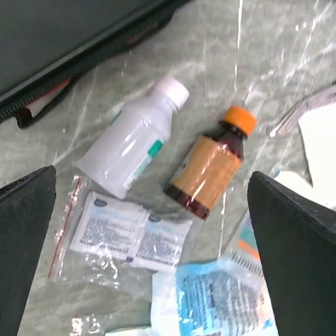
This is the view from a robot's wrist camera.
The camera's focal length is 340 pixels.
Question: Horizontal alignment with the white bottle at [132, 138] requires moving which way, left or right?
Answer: left

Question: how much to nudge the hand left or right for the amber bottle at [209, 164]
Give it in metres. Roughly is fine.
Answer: right 0.04m

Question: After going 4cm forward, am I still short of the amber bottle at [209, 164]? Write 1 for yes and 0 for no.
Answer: 1

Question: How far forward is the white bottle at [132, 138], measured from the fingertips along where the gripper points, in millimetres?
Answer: roughly 73mm

